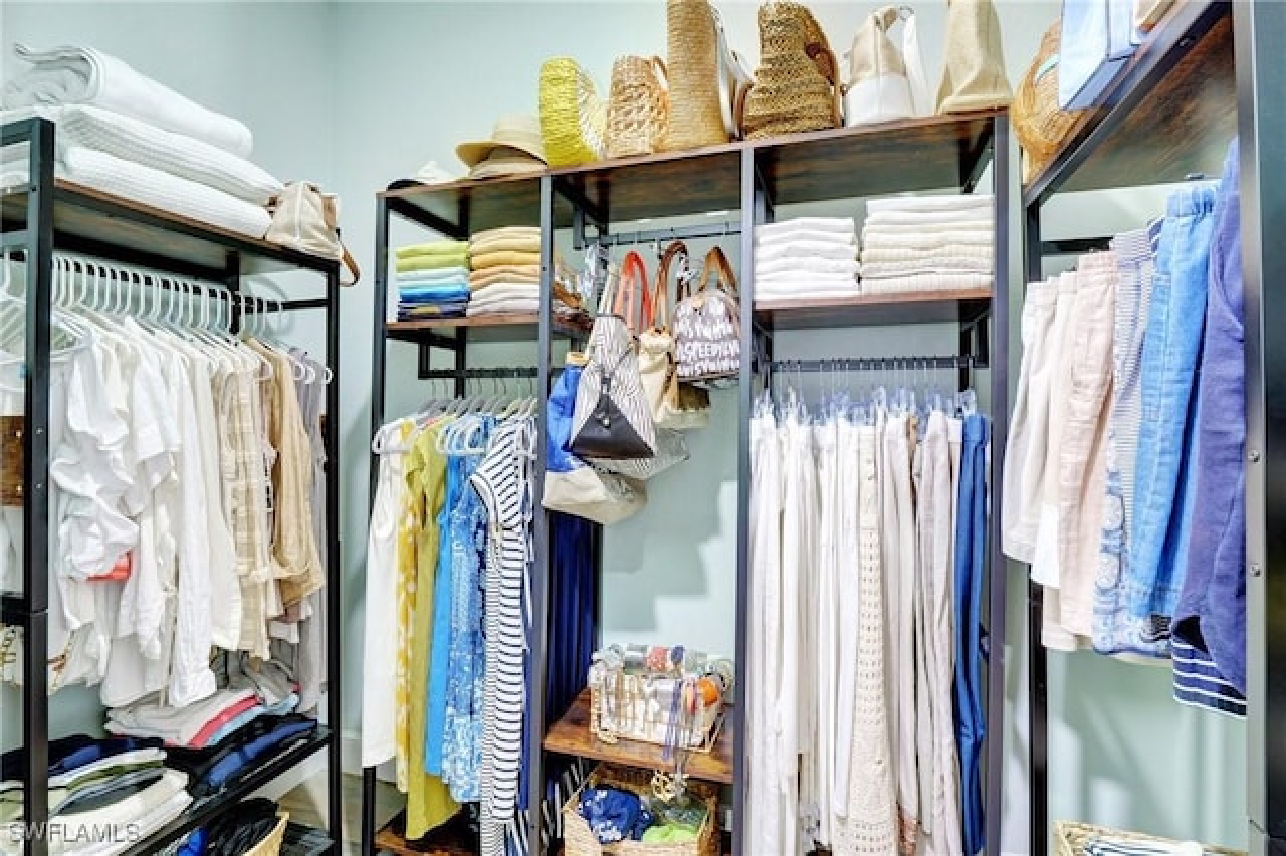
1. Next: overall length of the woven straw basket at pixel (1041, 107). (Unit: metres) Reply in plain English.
Approximately 0.29 metres.
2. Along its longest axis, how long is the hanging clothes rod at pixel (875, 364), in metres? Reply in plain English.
0.53 metres.
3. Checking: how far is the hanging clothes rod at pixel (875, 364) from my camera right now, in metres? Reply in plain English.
Close to 2.04 metres.
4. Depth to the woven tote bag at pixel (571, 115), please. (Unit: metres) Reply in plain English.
The depth is 1.88 metres.
